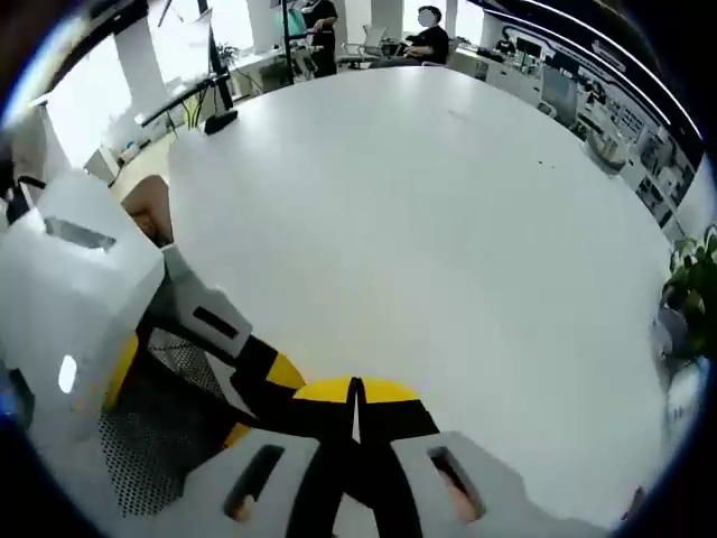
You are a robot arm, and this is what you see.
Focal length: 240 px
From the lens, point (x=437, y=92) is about 0.511 meters away.
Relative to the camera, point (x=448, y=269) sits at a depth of 0.215 meters.
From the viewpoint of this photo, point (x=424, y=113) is 0.407 meters away.
